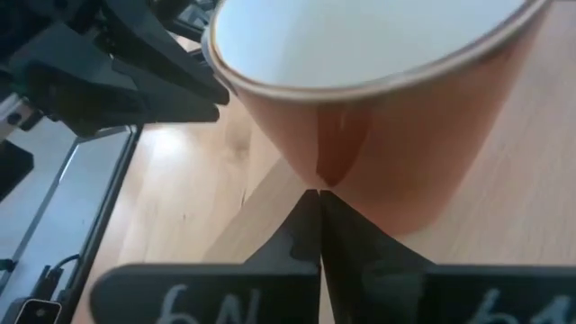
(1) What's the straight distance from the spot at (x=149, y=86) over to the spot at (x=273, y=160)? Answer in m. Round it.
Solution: Looks like 0.27 meters.
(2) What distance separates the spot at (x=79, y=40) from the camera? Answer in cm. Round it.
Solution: Close to 13 centimeters.
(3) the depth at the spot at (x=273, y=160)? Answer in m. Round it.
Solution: The camera is 0.40 meters from the spot at (x=273, y=160).
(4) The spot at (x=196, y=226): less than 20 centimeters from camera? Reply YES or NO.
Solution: NO.
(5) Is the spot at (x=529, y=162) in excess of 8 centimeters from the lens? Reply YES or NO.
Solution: YES.
